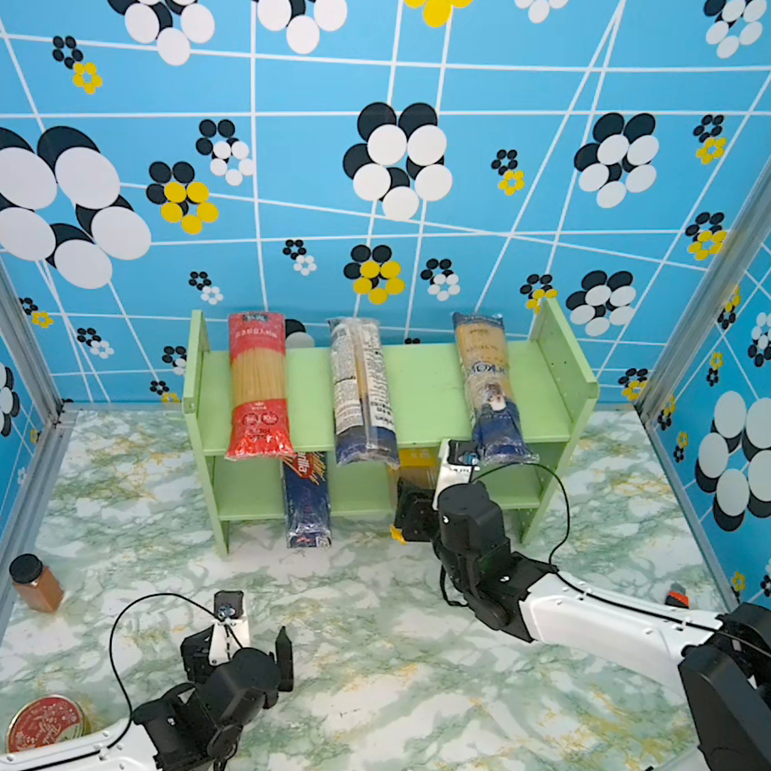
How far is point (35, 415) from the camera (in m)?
1.225
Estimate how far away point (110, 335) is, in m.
1.147
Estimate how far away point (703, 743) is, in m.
0.480
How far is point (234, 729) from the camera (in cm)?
65.5
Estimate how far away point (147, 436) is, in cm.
117.7
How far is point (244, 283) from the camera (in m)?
1.064
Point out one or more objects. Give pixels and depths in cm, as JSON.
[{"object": "clear grey spaghetti bag", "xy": [364, 421], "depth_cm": 78.5}, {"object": "red spaghetti bag", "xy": [259, 417], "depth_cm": 77.7}, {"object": "blue Barilla pasta box", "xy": [307, 502], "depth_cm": 88.0}, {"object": "spice jar black lid", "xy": [25, 568], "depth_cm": 89.7}]
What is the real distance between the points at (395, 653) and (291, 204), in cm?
69.5
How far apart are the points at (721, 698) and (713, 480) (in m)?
0.751
